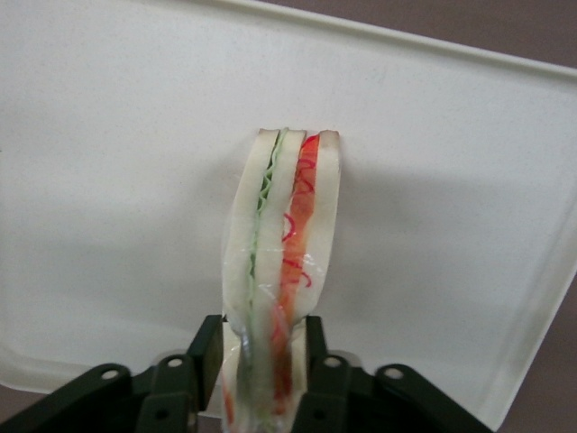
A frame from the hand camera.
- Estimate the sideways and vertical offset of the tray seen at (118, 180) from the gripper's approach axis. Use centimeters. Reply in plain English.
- In gripper coordinates, pointing the fingers straight at the tray seen at (118, 180) calls for a shift of 9.1 centimeters to the left and 6.8 centimeters up.
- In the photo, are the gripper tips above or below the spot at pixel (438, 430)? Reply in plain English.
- In the photo, the gripper tips are above the spot at pixel (438, 430).
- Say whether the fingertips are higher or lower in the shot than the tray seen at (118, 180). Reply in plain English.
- The fingertips are lower in the shot.
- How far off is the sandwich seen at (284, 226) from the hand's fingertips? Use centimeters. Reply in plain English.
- The straight-line distance between the gripper tips and the sandwich seen at (284, 226) is 5.2 centimeters.
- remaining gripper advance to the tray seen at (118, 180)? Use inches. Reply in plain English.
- Projected onto the approach axis, the distance from the fingertips to the tray seen at (118, 180) comes to 2.3 inches.
